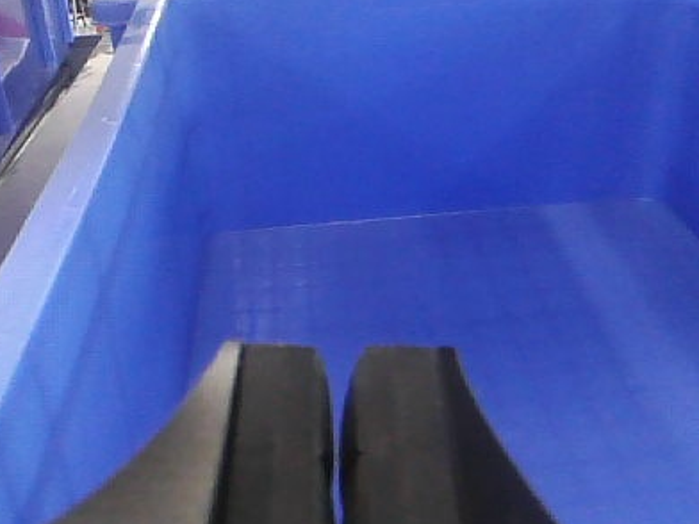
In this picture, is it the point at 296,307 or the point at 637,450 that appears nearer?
the point at 637,450

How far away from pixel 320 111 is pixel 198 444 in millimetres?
452

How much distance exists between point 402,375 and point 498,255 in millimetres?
428

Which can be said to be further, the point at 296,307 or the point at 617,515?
the point at 296,307

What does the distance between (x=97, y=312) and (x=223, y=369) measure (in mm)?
172

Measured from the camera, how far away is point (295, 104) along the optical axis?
527 millimetres

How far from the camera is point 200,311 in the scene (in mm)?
488

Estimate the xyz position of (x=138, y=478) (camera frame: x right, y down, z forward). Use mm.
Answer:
(-20, 21, 86)

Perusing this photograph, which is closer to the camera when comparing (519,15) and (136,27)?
(136,27)

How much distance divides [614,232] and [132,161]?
313mm

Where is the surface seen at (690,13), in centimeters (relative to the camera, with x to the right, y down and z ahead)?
(19.1, -14.0, 49.8)

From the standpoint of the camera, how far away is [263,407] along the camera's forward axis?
0.333 ft

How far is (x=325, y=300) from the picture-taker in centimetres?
49.3

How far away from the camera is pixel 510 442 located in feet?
1.29

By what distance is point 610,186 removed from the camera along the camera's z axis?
22.32 inches

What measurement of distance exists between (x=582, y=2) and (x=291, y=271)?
0.756ft

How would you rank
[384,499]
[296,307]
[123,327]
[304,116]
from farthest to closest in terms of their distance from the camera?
1. [304,116]
2. [296,307]
3. [123,327]
4. [384,499]

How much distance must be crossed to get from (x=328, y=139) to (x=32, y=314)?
13.48 inches

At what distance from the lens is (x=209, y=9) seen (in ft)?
1.63

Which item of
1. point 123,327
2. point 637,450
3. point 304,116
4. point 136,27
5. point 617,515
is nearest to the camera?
point 123,327

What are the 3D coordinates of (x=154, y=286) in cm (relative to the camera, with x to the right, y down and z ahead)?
(-8.2, 1.0, 36.6)

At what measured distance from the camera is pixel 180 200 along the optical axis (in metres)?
0.46

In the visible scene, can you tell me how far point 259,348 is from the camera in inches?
4.65
